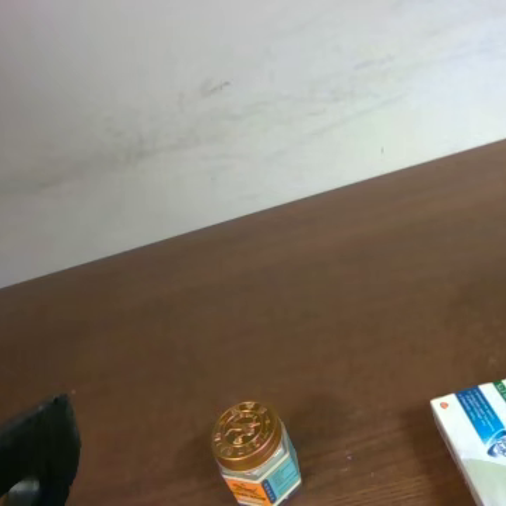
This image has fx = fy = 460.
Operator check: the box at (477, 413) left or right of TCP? right
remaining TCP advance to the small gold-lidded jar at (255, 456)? approximately 9.5 centimeters
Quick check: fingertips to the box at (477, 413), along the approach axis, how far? approximately 11.2 centimeters
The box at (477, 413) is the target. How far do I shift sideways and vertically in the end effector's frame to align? 9.5 centimeters to the right, 11.4 centimeters down
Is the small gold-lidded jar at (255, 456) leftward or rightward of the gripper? left
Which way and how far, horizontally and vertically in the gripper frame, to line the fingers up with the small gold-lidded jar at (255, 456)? 2.4 centimeters to the left, 12.5 centimeters down
